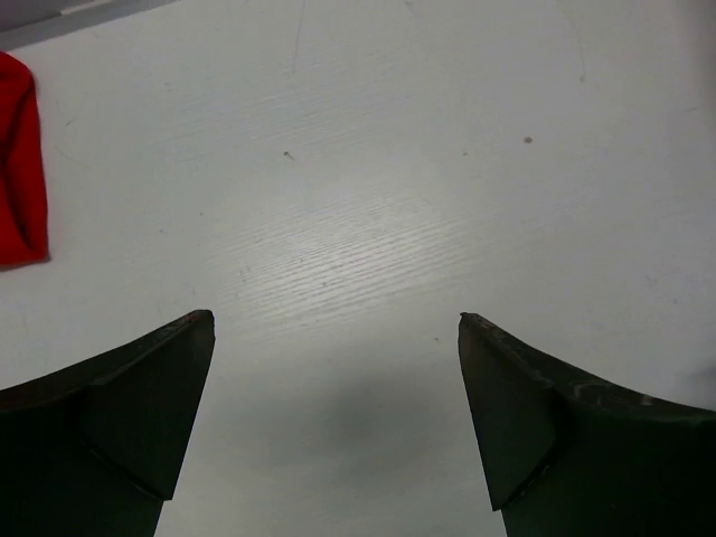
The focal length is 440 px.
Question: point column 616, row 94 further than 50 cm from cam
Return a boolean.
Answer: false

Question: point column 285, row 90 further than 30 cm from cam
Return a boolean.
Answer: true

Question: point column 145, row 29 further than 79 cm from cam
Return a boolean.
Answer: false

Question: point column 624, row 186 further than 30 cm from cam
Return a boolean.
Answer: true

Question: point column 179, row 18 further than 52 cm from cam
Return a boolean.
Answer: false

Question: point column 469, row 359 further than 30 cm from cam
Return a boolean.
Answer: false

